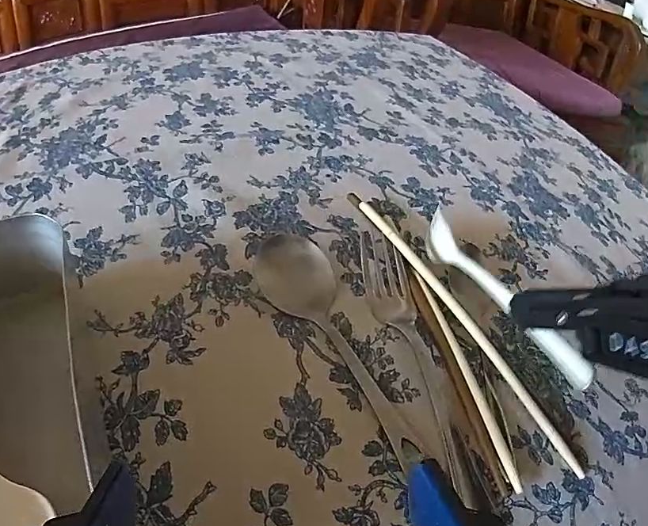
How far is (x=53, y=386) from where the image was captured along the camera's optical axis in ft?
0.644

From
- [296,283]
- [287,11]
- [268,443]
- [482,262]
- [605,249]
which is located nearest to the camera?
[268,443]

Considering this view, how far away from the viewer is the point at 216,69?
1.689 ft

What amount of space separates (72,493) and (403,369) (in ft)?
0.533

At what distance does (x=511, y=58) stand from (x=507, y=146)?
81.3 centimetres

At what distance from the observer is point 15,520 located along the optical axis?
137mm

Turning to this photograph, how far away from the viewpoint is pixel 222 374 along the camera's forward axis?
0.714 feet

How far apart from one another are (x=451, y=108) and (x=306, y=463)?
429 mm

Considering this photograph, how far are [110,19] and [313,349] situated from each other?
118.4cm

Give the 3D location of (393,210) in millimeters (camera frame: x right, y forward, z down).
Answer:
(48, 333, -37)

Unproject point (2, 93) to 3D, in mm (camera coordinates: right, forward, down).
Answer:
(-366, 461, -219)

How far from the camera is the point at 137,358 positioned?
0.218 metres

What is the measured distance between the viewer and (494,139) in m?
0.458

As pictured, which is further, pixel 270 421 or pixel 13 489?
pixel 270 421

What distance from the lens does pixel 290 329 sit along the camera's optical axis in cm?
24.3

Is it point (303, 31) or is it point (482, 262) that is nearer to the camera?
point (482, 262)

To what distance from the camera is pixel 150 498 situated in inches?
6.61

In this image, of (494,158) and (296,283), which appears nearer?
(296,283)

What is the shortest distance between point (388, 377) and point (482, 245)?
0.452 feet

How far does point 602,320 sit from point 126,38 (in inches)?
44.40

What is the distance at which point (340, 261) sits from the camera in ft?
0.940

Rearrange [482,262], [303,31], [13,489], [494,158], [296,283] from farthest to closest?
[303,31], [494,158], [482,262], [296,283], [13,489]

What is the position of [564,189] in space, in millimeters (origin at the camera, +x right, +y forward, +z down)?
(220, 407, -74)
